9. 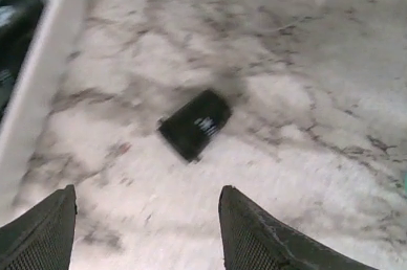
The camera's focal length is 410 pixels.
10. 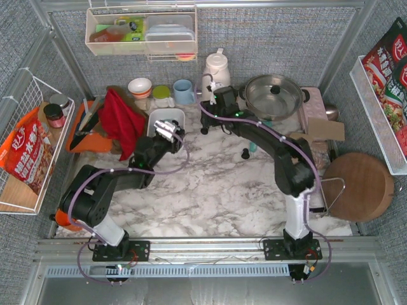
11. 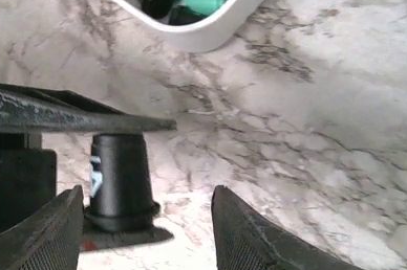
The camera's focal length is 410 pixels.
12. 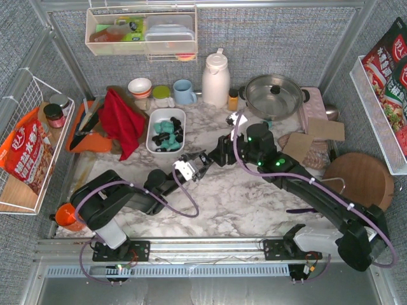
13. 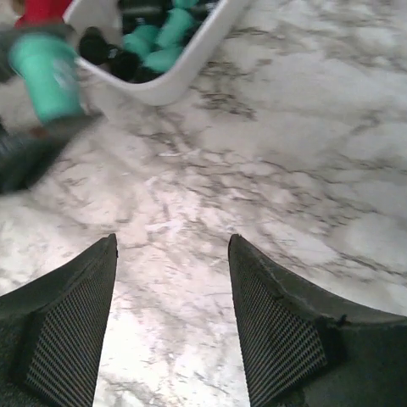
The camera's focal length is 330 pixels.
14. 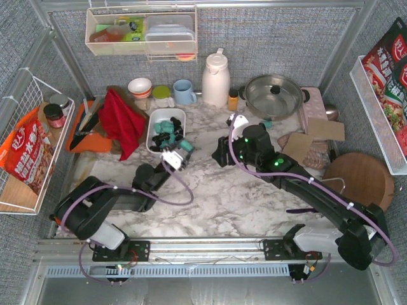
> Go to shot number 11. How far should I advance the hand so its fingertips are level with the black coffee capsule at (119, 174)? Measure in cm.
2.5
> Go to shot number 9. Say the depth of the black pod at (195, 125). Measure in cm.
24.9
